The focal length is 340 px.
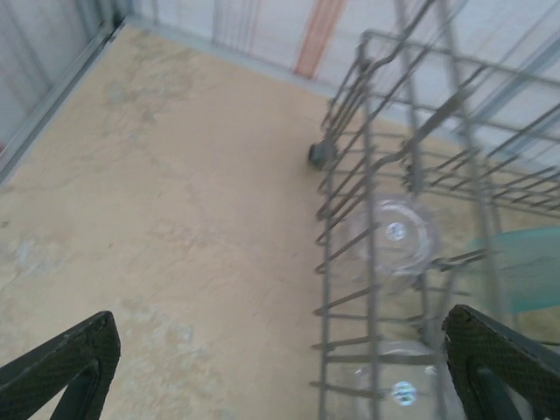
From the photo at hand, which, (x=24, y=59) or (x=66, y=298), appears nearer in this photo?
(x=66, y=298)

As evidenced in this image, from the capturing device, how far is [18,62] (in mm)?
375

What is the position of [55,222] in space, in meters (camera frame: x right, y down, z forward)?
(-0.216, 0.015, 0.330)

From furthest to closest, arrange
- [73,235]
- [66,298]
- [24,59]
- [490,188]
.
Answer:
[490,188] > [24,59] > [73,235] > [66,298]

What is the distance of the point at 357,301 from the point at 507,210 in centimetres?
27.1

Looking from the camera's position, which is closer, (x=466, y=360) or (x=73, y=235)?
(x=466, y=360)

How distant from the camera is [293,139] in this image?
43.6 centimetres

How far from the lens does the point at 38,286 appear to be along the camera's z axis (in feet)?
0.997

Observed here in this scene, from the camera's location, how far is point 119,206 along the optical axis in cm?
35.1

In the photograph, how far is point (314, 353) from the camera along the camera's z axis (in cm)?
33.0

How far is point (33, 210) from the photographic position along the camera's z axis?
0.331 meters

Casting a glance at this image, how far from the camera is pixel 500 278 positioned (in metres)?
0.305

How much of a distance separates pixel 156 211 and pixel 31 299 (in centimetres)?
13.3

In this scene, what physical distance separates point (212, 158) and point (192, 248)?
0.367ft

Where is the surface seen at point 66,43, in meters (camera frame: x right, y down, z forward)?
(-0.268, -0.211, 0.432)

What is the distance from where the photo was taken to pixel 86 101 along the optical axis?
0.395 m

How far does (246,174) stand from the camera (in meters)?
0.400

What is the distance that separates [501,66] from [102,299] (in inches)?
20.87

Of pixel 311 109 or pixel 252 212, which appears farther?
pixel 311 109

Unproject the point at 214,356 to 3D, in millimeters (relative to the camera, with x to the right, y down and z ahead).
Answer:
(-56, 136, 310)

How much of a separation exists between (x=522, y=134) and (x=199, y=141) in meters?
0.470

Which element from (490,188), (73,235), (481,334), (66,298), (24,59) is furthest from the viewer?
(490,188)

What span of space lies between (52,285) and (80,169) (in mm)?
123
